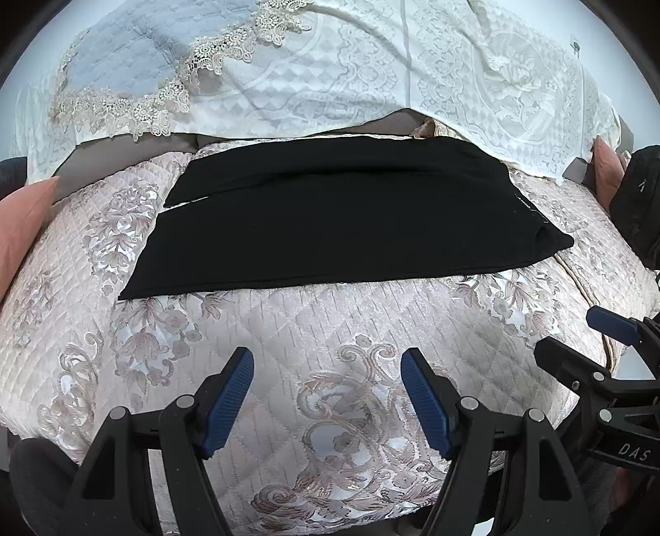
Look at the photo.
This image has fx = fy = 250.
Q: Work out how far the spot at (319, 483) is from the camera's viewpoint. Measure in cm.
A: 12.3 centimeters
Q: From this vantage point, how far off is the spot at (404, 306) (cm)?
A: 20.3 centimeters
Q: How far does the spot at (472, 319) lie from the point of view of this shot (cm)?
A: 19.4 centimeters
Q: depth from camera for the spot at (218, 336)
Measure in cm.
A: 18.2 centimeters
